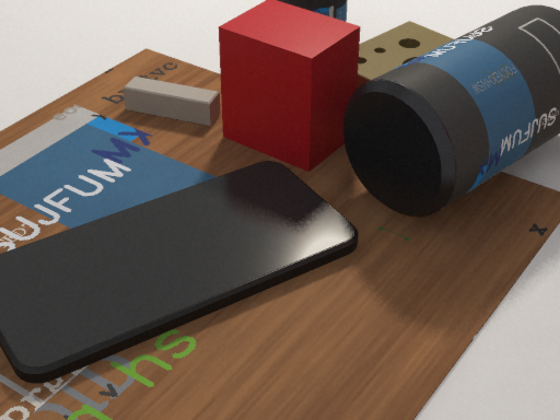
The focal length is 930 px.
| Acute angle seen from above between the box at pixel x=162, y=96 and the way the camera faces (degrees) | 70° |
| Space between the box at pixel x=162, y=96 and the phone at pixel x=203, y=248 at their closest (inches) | 2.0 inches |
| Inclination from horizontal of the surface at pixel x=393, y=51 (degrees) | 0° |
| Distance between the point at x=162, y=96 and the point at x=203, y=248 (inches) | 4.9 inches |
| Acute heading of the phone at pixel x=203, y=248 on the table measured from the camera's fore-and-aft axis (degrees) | 57° |
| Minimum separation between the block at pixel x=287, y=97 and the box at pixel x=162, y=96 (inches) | 0.4 inches |
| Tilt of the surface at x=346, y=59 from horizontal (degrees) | 90° |
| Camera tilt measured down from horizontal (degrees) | 37° |
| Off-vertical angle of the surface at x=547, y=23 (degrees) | 78° |
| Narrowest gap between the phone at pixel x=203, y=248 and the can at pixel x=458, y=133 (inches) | 0.8 inches |
